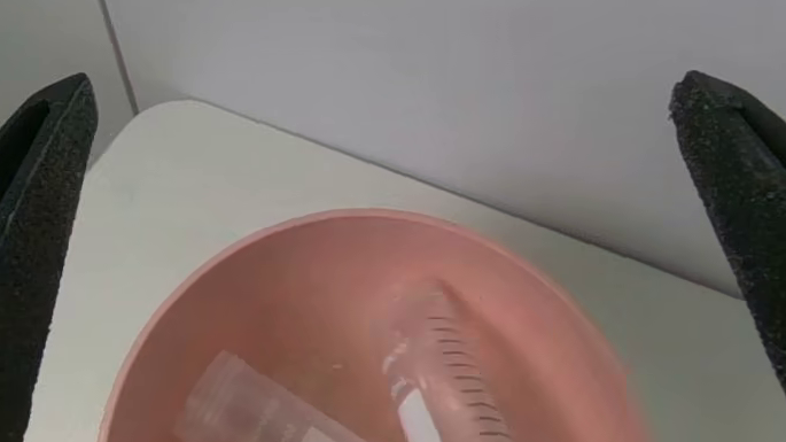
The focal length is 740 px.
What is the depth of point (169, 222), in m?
0.343
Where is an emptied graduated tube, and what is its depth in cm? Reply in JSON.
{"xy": [457, 432], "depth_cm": 25.4}
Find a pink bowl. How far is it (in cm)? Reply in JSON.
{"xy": [283, 302], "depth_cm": 26.0}
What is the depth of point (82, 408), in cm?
28.8
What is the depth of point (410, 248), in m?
0.255
